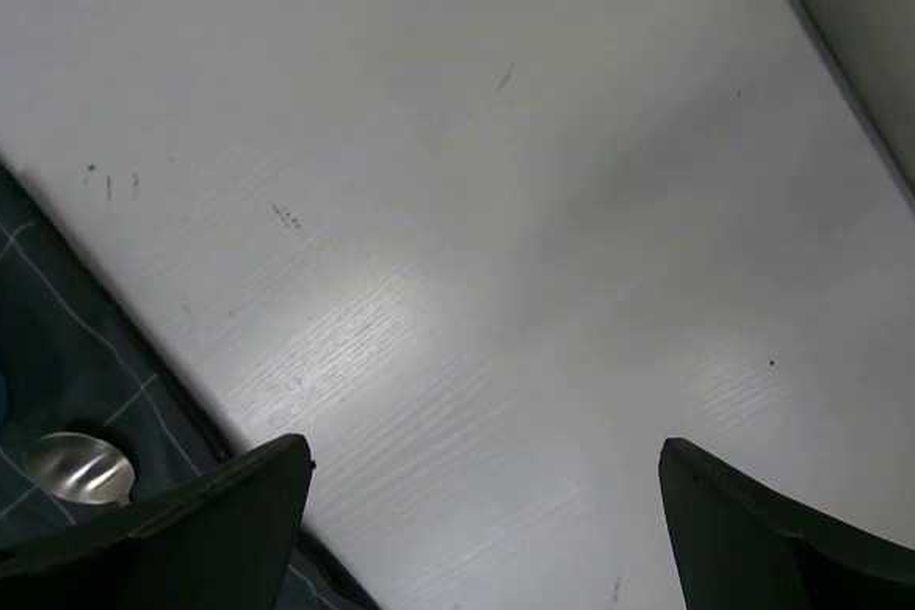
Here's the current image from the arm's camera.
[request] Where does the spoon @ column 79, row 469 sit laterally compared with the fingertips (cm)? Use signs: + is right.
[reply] -21.8
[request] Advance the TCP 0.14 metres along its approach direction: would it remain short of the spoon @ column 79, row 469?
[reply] no
